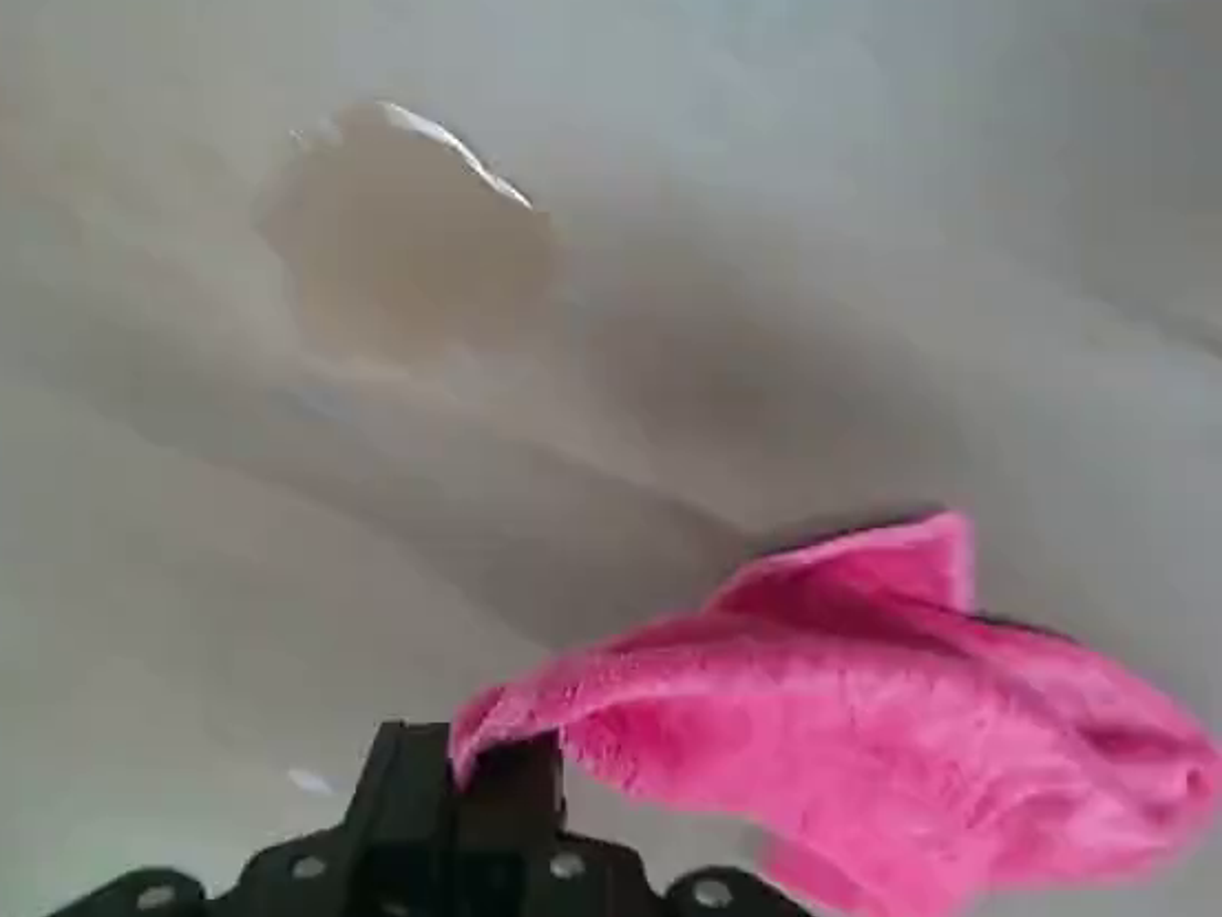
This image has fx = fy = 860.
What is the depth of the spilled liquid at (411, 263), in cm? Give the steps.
Actual size ≈ 8.8 cm
Edge pixels: (288, 159), (507, 345)
Size in the image = sqrt((507 - 288)^2 + (345 - 159)^2) = 287 px
Distance from the camera = focal length * actual size / size in the image = 860 * 8.8 / 287 = 26.4 cm
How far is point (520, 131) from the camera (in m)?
0.25
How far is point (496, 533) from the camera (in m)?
0.30
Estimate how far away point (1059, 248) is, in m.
0.23
